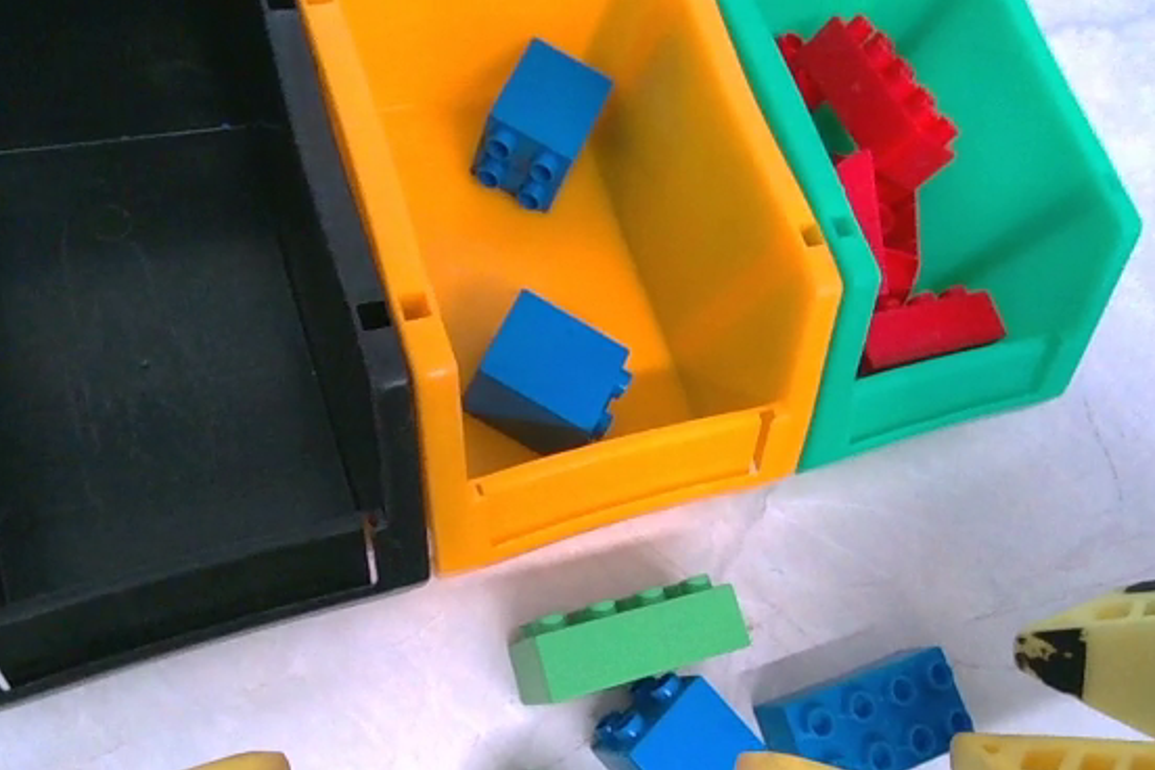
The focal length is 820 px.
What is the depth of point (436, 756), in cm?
24.2
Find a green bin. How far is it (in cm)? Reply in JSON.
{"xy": [930, 402], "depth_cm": 27.0}
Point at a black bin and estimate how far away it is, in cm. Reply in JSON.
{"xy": [120, 360], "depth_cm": 24.6}
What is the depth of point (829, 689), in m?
0.257
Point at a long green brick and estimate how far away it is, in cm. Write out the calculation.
Position in the image: (628, 639)
Edge pixels: (616, 599), (638, 679)
Apparent size = √((638 - 616)² + (679 - 599)²) = 83 px
True size ≈ 2.4 cm
Distance = focal length × true size / apparent size = 820 × 2.4 / 83 = 23.7 cm
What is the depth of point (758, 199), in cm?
23.1
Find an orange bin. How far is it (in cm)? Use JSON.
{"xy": [582, 486], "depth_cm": 22.8}
